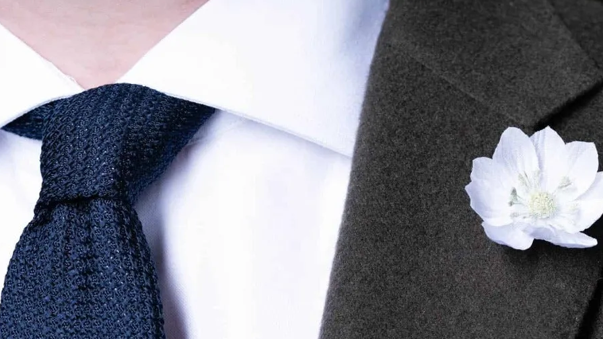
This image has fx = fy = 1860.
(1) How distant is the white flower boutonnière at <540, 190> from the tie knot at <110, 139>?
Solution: 141 millimeters
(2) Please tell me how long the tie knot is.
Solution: 58 millimeters
